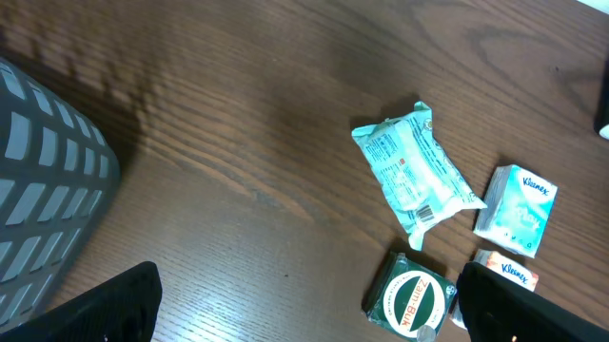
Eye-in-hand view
Question: Camera's view: is rightward or leftward the way to push the printed barcode at (x=423, y=213) so it ends up touching the Kleenex pack at (x=520, y=194)?
A) rightward
B) leftward
Answer: A)

Question: Suppose the dark green Zam-Buk tin at (x=406, y=303) gets nudged to the right in the picture; would it end up more centred?
A) no
B) yes
Answer: A)

